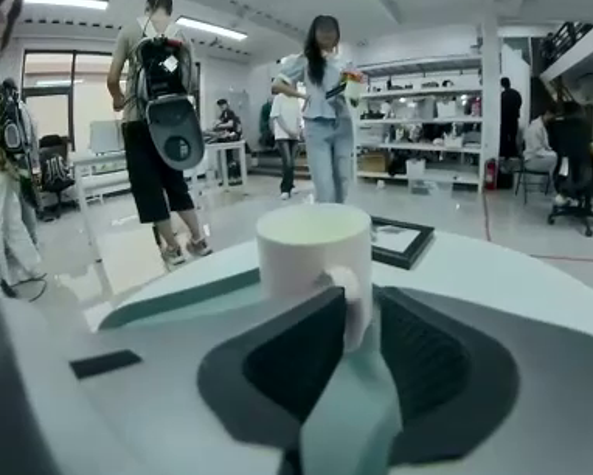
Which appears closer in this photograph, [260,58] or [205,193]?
[205,193]

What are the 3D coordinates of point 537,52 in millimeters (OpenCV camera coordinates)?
(6289, -4572, 2745)

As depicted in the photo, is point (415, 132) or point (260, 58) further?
point (260, 58)

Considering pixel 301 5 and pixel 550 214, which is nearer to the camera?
pixel 550 214

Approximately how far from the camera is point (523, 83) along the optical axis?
8.825 ft

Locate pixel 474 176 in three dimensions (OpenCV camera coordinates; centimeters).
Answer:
(244.9, -74.1, 257.3)

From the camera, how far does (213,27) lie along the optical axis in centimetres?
262.9

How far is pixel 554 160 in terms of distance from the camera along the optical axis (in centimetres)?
138.1

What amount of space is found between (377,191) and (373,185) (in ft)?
1.285

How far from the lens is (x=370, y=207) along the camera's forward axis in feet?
8.292

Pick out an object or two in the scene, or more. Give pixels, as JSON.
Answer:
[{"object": "cup", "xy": [309, 252]}, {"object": "worktop", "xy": [534, 298]}, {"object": "tray", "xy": [177, 298]}]

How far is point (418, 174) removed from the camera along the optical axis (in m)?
2.910

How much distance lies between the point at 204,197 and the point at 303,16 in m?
3.360

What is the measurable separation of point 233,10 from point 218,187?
9.510ft

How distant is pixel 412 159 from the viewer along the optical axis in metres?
3.172

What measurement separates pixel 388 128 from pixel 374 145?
373mm

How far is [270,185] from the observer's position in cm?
396.4

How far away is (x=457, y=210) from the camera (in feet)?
6.953
